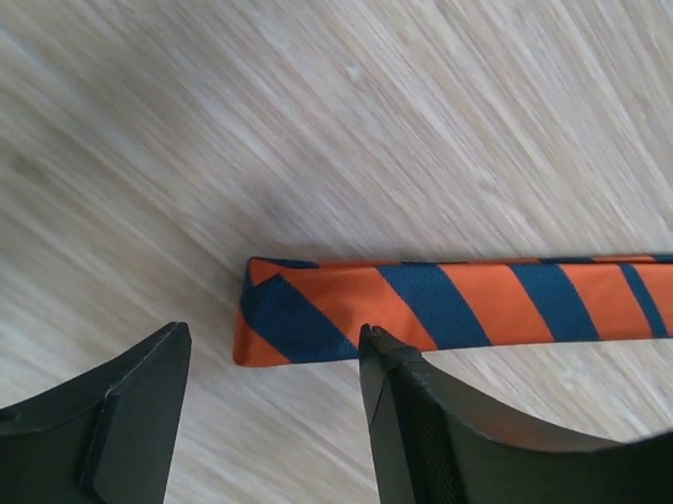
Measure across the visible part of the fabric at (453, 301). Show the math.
Actual size ≈ 3.3 cm
Endpoints: (453, 263), (453, 348)
Size in the image = 348 − 263 = 85 px
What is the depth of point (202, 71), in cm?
14.6
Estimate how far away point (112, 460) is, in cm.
8.3
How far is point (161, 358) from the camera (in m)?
0.115
